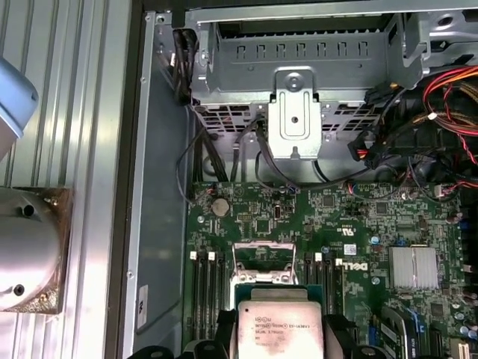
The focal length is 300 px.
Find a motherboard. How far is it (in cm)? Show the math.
Location: (376, 254)
Endpoints: (186, 259), (463, 272)
Size in the image = sqrt((463 - 186)^2 + (272 - 259)^2) = 277 px
True size ≈ 30.4 cm
Distance from the camera = focal length * true size / size in the image = 300 * 30.4 / 277 = 32.9 cm
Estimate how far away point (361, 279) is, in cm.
32.4
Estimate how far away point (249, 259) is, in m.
0.329
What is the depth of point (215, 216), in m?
0.339
